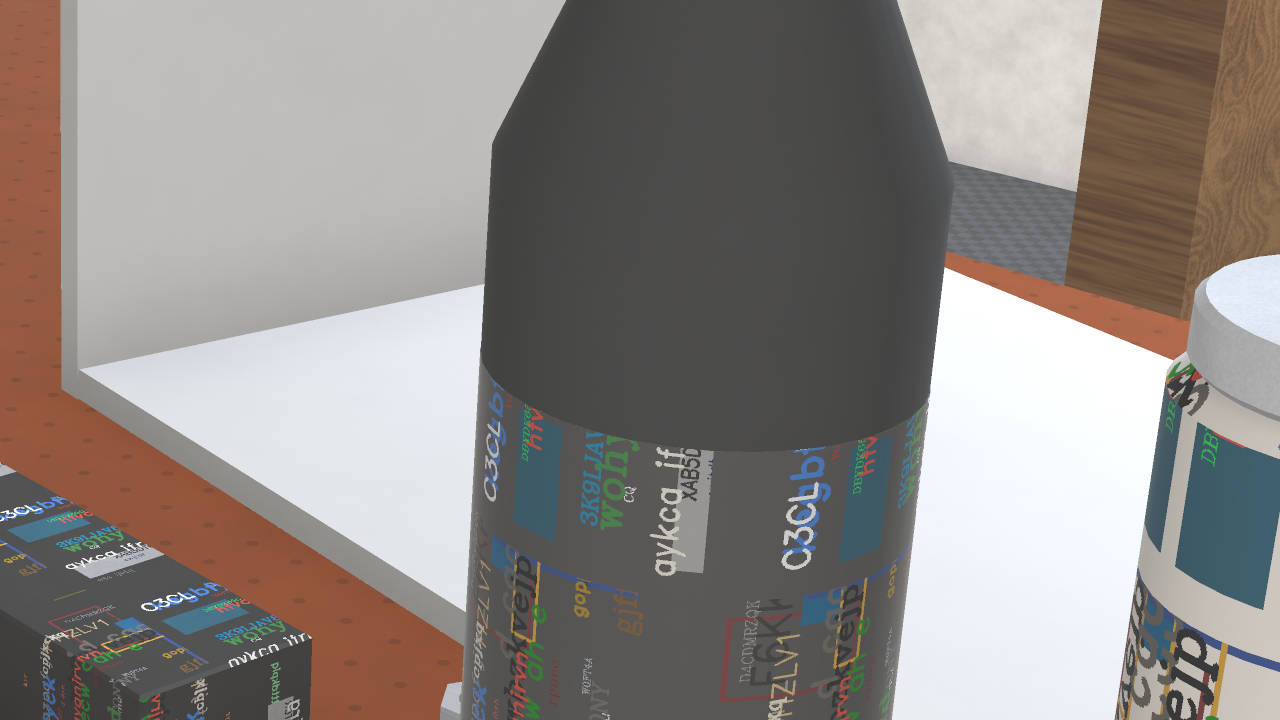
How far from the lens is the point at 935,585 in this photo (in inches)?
28.55

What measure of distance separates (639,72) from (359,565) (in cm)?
32.0

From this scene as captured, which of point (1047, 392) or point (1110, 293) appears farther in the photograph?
point (1110, 293)

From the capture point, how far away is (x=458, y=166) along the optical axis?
0.892m

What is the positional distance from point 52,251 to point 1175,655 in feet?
1.634

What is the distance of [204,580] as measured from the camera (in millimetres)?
629

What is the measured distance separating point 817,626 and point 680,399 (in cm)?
4.8

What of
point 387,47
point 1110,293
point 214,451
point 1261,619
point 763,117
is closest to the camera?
point 763,117

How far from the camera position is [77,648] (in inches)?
23.42

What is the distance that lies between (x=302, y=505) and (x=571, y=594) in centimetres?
30.2

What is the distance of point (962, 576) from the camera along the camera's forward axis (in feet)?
2.400

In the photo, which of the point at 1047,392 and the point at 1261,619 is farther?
the point at 1047,392

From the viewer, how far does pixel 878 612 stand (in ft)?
1.524

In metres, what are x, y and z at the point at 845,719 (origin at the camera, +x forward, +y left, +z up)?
(0.466, -0.034, -0.060)

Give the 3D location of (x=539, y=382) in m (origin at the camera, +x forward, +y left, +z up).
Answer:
(0.445, 0.016, -0.004)

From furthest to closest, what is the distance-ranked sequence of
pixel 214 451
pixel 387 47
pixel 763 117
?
pixel 387 47, pixel 214 451, pixel 763 117

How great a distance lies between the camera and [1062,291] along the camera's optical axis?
3.210 feet

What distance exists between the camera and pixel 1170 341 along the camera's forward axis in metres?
0.939

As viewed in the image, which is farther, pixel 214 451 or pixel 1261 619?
pixel 214 451

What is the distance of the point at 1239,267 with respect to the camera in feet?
1.884

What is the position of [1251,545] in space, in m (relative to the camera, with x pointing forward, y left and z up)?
(0.540, -0.118, -0.036)

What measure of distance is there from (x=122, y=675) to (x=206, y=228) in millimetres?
272

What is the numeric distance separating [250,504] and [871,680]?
326 mm
